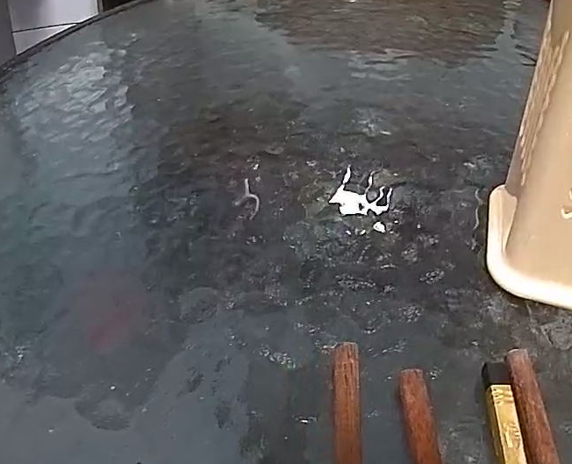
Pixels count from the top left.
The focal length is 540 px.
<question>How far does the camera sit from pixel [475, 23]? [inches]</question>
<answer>15.6 inches</answer>
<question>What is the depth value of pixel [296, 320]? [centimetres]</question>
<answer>16.6 centimetres</answer>
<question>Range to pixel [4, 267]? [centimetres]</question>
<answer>19.0 centimetres</answer>
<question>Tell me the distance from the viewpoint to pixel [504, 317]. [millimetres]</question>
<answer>167 millimetres</answer>
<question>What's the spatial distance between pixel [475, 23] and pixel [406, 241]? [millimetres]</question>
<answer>289 millimetres</answer>
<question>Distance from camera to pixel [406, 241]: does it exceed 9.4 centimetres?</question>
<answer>Yes</answer>
